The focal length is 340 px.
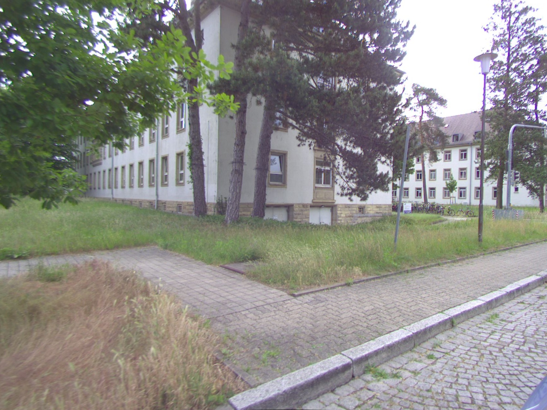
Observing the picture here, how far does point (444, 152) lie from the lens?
64.6 m

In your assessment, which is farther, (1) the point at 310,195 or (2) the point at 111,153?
(2) the point at 111,153

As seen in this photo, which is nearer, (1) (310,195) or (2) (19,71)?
(2) (19,71)

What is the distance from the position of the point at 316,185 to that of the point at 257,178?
820cm

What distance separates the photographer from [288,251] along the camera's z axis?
6.75 metres

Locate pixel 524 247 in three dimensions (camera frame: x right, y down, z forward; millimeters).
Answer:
(7505, 1225, 9788)

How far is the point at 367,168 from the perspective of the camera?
15.6 meters

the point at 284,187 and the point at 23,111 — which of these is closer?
the point at 23,111

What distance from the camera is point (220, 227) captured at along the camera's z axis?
12.3 meters

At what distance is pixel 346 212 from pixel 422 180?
50.2 meters

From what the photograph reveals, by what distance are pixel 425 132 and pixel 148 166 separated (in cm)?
4869

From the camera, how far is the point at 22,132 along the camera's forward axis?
10.2 feet

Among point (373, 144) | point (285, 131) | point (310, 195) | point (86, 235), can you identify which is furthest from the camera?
point (310, 195)

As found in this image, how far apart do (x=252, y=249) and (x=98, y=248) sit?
428cm

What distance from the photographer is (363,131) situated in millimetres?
13534

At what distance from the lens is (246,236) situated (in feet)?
30.0

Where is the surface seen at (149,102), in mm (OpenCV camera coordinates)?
(-1359, -1090, 3797)

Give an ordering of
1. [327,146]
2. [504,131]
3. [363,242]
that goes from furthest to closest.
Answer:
[504,131] > [327,146] > [363,242]

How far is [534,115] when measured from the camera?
105ft

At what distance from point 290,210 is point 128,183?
60.5 ft

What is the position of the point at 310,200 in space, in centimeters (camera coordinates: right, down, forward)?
(253, -32, 2297)

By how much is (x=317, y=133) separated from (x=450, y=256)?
41.6ft

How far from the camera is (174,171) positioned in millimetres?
23644
